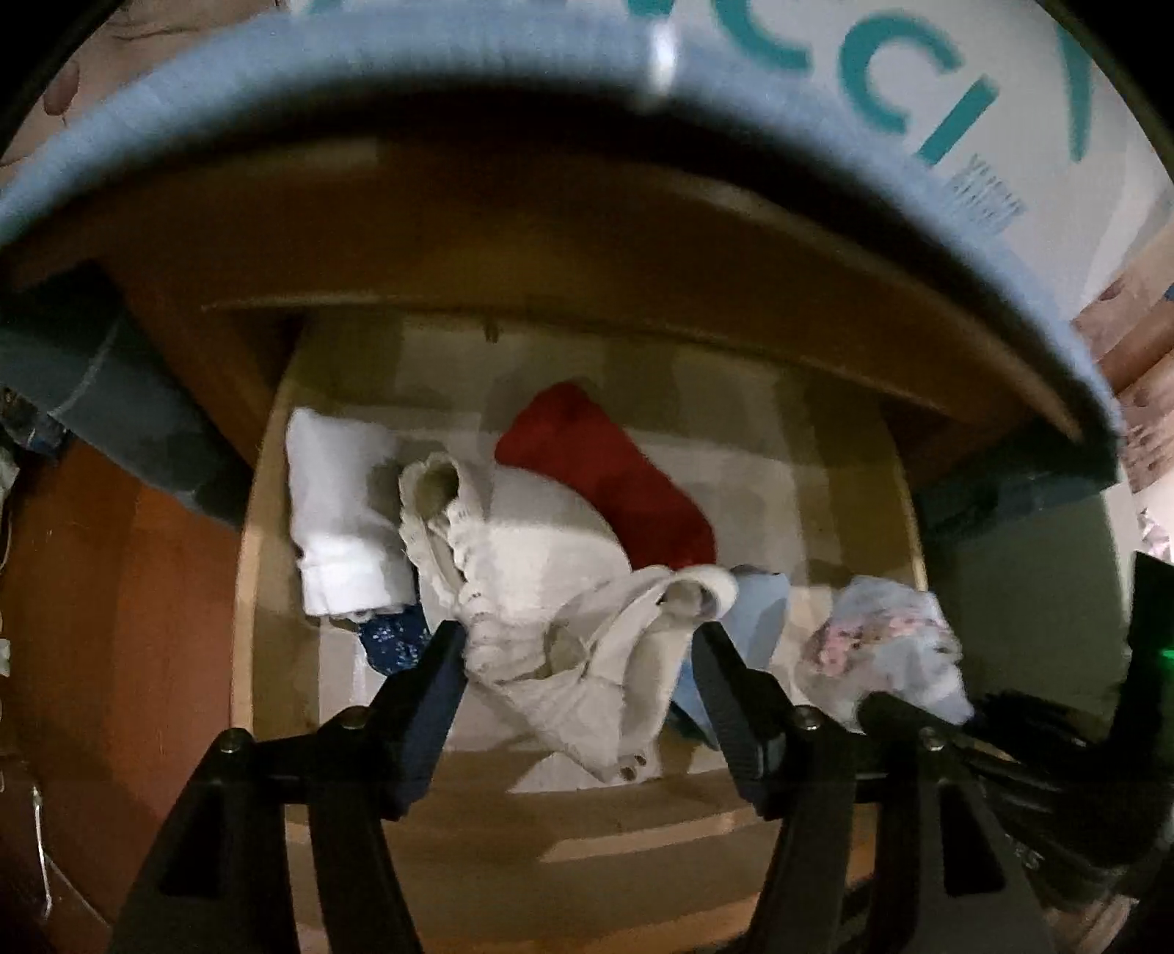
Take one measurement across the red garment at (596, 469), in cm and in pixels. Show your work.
Actual size ~ 12.5 cm
Opposite edges: (522, 411), (715, 562)
Size in pixels = sqrt((715 - 522)**2 + (562 - 411)**2) = 245 px
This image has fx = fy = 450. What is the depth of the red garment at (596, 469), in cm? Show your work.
Distance = focal length * actual size / size in pixels = 450 * 12.5 / 245 = 23.0 cm
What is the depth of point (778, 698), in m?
0.079
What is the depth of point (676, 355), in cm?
31.0
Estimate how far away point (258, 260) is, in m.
0.090
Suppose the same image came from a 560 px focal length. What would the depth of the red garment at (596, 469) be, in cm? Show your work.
Distance = focal length * actual size / size in pixels = 560 * 12.5 / 245 = 28.6 cm
